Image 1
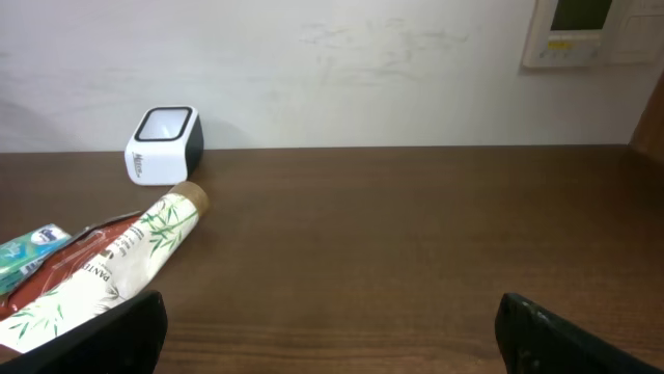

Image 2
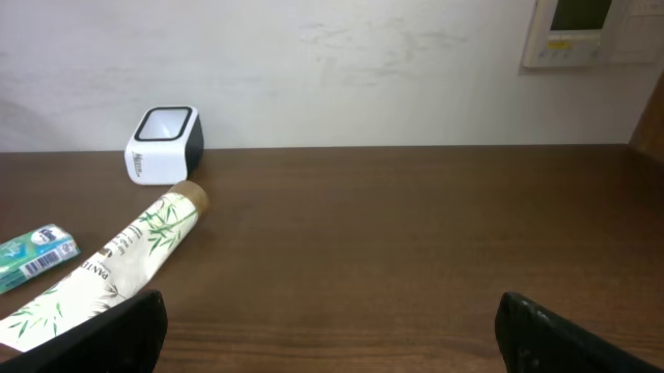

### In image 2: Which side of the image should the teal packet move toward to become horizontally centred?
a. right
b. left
a

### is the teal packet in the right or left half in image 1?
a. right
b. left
b

